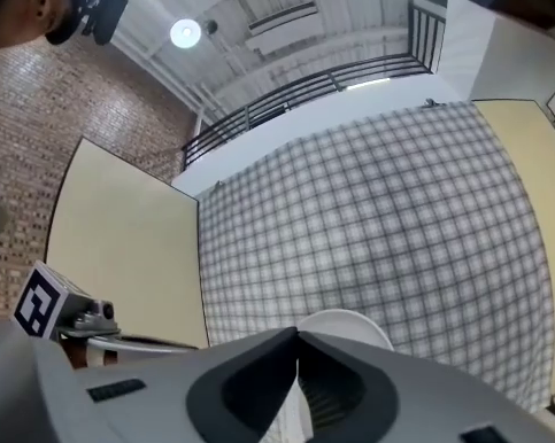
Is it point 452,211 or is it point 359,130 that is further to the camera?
point 359,130

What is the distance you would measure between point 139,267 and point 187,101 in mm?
4098

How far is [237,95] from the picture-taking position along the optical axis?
346.4cm

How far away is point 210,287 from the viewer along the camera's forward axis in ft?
3.389

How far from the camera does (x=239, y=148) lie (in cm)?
218.3

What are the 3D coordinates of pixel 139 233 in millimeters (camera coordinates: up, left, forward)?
(-45, 758, 829)

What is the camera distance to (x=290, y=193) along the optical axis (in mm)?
834

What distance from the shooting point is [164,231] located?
0.982m

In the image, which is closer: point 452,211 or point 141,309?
point 452,211

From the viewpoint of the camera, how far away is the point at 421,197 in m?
0.565

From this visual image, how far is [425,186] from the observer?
56.8 cm

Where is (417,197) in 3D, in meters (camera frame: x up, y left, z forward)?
(0.110, -0.551, 0.571)

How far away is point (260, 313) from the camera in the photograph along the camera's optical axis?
767 millimetres

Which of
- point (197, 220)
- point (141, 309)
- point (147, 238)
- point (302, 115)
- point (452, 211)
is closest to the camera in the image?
point (452, 211)

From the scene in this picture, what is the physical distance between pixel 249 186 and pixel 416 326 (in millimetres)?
1044

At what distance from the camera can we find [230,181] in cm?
114.3

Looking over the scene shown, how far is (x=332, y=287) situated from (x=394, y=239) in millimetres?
304

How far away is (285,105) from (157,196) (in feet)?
7.077

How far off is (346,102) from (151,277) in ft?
7.859

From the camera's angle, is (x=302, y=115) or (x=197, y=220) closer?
(x=197, y=220)

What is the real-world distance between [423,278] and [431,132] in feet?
2.235

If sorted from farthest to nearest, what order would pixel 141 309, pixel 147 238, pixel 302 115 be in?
pixel 302 115 → pixel 147 238 → pixel 141 309

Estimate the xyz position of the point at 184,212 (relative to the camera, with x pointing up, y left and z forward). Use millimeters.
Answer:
(72, 655, 1166)
